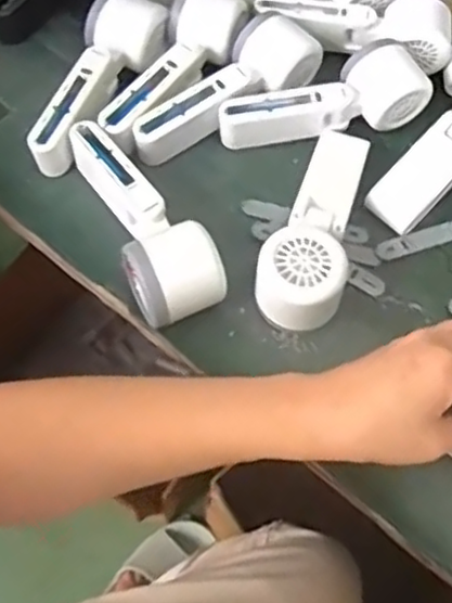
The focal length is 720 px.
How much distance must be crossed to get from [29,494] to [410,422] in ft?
0.659

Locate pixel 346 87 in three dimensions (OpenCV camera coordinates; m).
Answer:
(0.094, -0.167, 0.543)

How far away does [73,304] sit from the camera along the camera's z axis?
3.934 feet

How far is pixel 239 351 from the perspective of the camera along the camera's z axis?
498 mm

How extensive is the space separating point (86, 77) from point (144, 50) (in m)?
0.056

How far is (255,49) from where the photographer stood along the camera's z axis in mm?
553

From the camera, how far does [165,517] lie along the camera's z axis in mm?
1169

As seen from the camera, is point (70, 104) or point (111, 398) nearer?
point (111, 398)

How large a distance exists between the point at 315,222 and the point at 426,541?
209 mm

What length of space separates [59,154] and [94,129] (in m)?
0.032

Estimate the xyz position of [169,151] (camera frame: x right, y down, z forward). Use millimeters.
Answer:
(-43, -116, 550)

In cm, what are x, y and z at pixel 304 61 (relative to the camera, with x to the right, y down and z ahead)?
(6.3, -19.2, 55.6)

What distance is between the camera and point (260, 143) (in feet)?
1.842

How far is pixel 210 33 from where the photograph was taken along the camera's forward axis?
561 mm

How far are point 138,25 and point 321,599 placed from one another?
1.645ft

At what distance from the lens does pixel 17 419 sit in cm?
39.7

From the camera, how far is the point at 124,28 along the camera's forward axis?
0.561 meters

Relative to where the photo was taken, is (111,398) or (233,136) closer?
(111,398)

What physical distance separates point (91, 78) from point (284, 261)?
8.65 inches

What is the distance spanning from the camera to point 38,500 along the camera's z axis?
1.341ft
